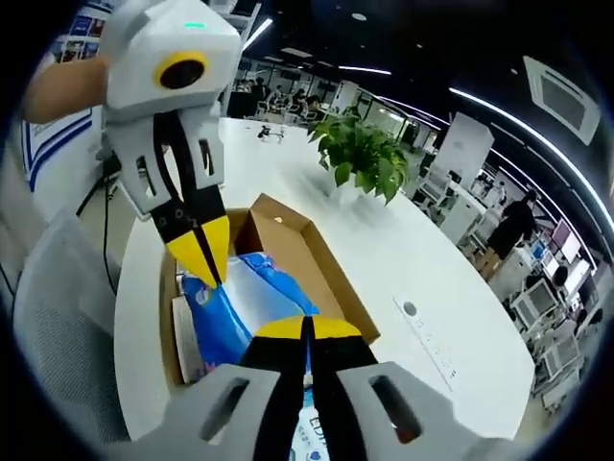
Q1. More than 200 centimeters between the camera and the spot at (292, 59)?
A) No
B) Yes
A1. B) Yes

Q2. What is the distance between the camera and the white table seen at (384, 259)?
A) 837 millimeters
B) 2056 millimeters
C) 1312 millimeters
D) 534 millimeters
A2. D) 534 millimeters

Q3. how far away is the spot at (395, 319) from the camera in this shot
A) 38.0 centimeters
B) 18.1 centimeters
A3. A) 38.0 centimeters

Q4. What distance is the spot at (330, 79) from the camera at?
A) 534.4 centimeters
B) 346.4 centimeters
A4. A) 534.4 centimeters

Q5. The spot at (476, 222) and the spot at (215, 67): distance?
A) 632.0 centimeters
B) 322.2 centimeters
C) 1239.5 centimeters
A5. B) 322.2 centimeters

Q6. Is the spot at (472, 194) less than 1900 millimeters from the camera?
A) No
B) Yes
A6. A) No

